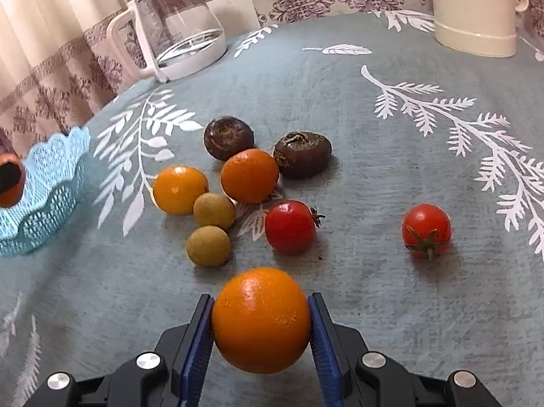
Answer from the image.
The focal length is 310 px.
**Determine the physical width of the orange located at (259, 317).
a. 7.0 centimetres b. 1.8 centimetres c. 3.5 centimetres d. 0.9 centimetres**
c.

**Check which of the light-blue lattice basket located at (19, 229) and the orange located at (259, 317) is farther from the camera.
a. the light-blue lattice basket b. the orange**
a.

